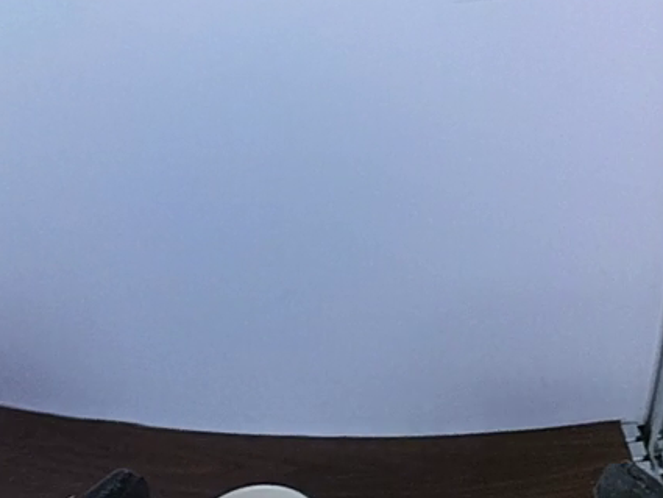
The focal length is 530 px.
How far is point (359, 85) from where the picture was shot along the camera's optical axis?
1.383 feet

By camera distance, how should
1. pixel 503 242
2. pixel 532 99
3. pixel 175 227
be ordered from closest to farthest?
pixel 532 99 → pixel 503 242 → pixel 175 227

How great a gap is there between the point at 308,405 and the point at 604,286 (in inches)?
13.15

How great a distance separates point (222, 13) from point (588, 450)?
1.793 feet

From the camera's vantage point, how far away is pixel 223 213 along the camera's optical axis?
49.6cm

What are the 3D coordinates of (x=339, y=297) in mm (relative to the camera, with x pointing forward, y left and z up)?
(508, -7, -46)

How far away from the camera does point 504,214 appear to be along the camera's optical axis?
1.449 feet

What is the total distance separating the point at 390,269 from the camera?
0.485 m

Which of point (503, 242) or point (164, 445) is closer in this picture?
point (503, 242)

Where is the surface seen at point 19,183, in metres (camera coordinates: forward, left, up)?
(0.539, 0.361, 0.071)

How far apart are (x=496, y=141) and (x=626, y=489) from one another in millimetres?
371

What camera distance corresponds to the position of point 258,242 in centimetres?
50.2

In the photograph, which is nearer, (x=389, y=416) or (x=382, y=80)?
(x=382, y=80)

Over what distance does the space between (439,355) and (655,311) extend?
0.730ft

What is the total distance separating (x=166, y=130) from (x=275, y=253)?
0.156m

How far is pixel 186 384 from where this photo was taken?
598mm

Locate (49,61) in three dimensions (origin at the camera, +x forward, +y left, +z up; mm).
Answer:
(469, 293, 187)

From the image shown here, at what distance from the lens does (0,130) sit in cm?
51.6

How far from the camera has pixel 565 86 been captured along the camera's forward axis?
0.385 m

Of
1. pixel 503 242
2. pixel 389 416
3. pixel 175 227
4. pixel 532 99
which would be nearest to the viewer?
pixel 532 99

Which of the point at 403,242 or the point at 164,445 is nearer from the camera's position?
the point at 403,242

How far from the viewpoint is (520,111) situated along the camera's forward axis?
40.3cm

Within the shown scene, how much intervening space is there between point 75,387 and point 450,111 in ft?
1.927
